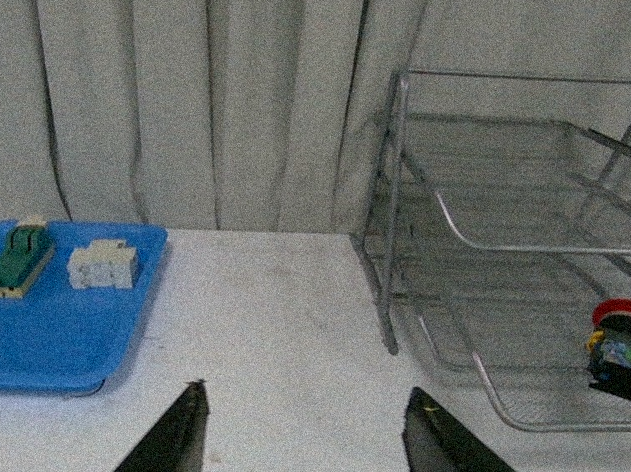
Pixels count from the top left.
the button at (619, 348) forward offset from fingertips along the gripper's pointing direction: 20.3 centimeters
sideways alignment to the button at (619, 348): right 25.3 centimeters
